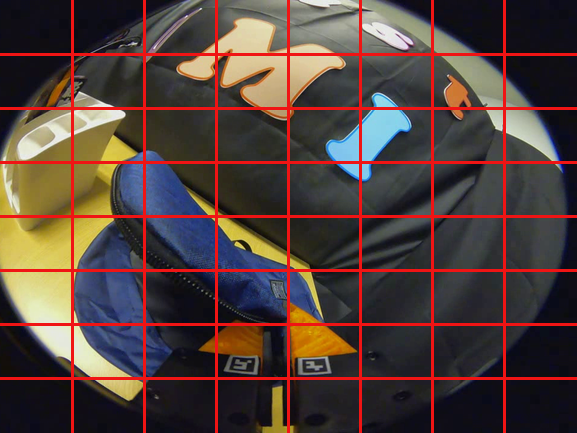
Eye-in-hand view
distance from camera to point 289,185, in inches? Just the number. 19.2
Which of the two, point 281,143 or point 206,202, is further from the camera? point 206,202
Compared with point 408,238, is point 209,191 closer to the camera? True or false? True
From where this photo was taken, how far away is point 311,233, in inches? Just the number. 22.1
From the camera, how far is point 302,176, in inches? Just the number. 18.8
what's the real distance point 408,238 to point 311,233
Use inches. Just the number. 14.7
